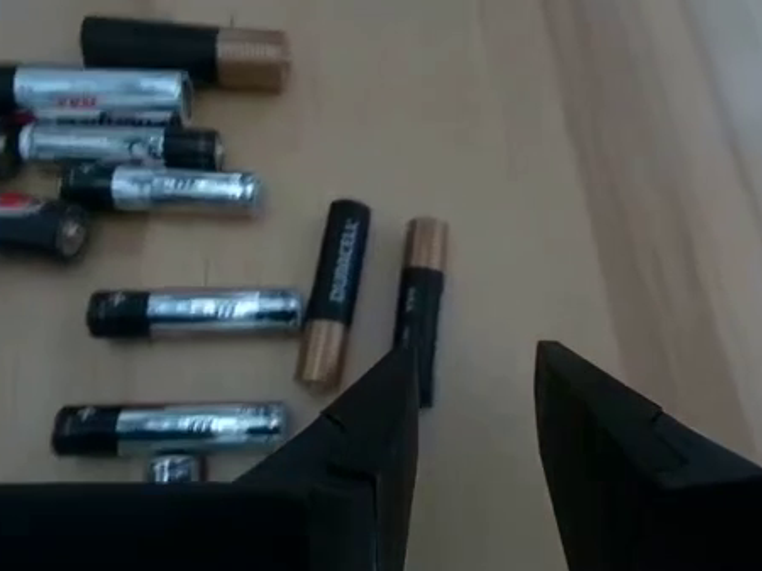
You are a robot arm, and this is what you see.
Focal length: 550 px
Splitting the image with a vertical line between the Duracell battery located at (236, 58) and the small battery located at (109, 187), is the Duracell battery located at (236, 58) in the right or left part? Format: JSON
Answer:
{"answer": "right"}
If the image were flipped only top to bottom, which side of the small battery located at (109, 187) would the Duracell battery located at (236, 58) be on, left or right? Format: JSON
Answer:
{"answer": "right"}
